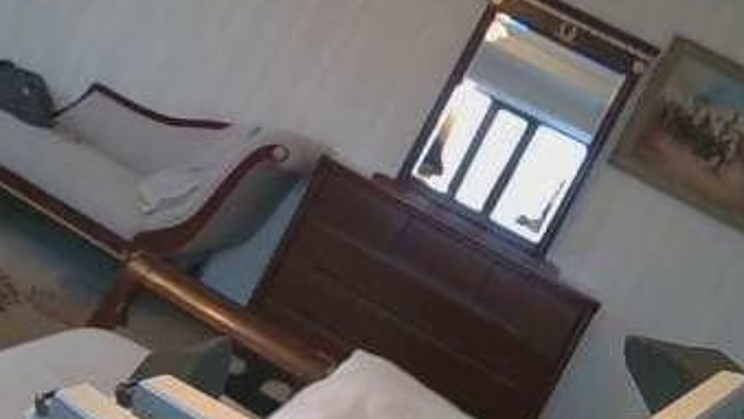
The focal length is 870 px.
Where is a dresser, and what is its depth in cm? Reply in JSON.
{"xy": [382, 275], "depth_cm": 324.3}
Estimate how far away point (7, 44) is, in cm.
394.9
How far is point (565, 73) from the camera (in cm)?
361.5
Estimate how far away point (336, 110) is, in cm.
375.5
